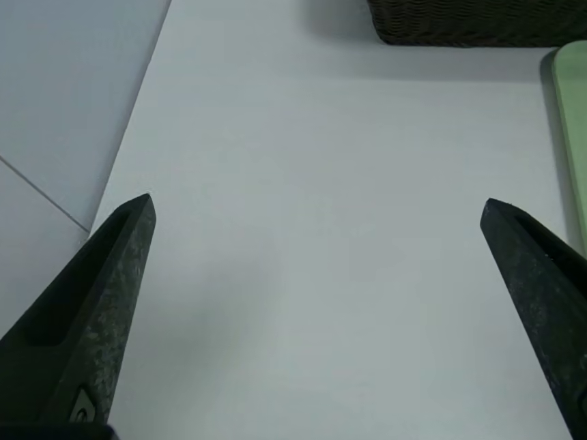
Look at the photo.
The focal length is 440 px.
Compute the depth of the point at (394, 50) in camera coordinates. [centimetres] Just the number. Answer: 47.4
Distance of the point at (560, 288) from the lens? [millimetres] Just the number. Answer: 89
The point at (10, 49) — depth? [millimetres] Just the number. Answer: 307
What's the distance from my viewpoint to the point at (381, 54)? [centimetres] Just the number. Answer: 47.4
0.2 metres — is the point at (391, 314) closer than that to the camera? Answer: No.
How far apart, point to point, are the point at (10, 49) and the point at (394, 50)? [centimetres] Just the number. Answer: 35.5
